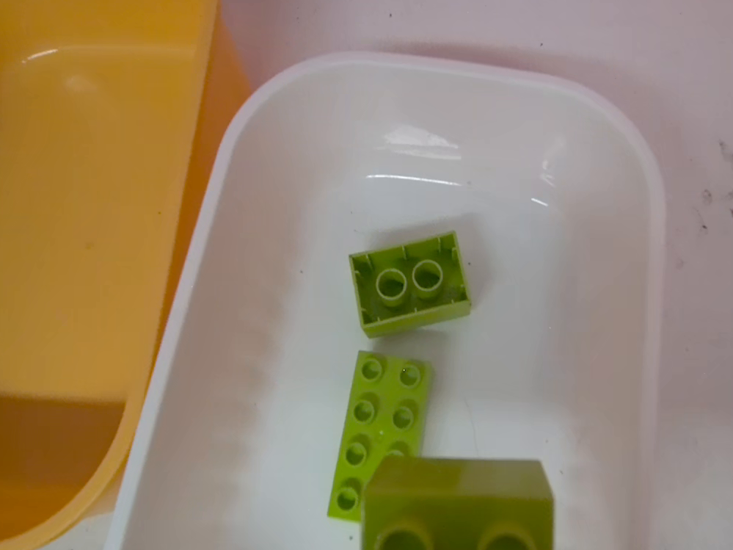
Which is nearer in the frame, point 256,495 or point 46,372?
point 256,495

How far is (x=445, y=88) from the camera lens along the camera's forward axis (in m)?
0.199

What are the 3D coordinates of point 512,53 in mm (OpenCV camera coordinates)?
(81, -112, 270)

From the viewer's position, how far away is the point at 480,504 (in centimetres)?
7.3

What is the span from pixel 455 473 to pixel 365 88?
0.530 feet

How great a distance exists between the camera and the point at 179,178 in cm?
19.7

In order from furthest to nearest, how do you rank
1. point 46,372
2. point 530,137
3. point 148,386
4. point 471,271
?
1. point 46,372
2. point 471,271
3. point 530,137
4. point 148,386

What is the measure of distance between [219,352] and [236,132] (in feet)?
0.253

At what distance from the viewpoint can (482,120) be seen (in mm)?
207

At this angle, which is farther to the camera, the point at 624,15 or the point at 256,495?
the point at 624,15

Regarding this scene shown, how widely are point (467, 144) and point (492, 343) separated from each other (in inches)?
3.32

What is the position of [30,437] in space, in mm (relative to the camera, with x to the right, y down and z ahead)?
(-148, 70, 245)

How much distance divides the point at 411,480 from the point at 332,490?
4.85 inches

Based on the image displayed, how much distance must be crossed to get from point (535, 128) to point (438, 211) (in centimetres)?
5.9

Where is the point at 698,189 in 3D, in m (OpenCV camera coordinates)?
(0.166, -0.040, 0.227)

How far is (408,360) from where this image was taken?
0.203 m

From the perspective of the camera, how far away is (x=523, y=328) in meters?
0.216

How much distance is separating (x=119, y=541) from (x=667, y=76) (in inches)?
12.12

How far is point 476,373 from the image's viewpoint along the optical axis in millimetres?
215

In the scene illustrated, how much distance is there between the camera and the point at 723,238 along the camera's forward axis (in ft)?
0.711

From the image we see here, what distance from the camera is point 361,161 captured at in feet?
0.785

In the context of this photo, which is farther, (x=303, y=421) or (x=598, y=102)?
(x=303, y=421)

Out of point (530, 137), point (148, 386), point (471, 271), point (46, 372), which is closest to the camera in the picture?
point (148, 386)
